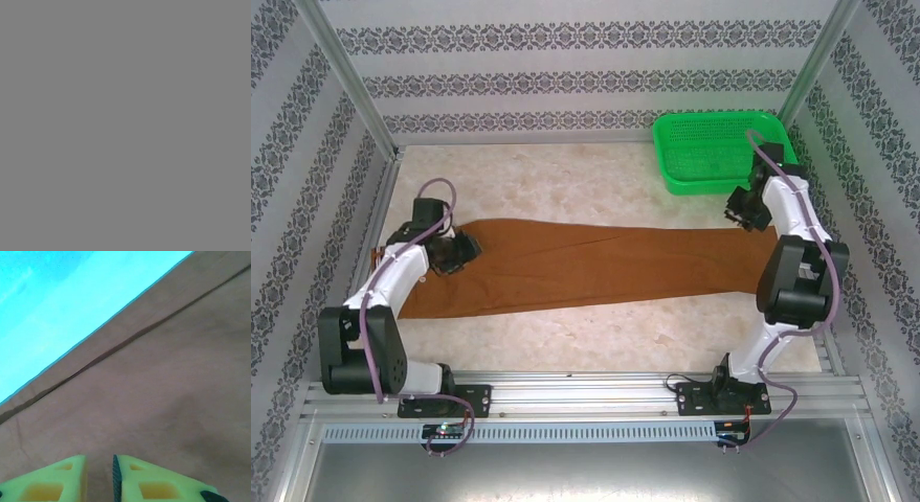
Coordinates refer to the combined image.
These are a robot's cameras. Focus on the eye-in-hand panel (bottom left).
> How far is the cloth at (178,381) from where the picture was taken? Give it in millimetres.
approx. 192 mm
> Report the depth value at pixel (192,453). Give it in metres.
approx. 0.204 m
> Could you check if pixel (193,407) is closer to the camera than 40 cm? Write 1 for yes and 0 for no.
1
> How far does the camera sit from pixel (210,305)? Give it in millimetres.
approx. 179 mm
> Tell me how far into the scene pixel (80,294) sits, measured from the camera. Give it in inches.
approx. 7.1 in
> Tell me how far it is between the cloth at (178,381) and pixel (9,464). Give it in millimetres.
approx. 174 mm
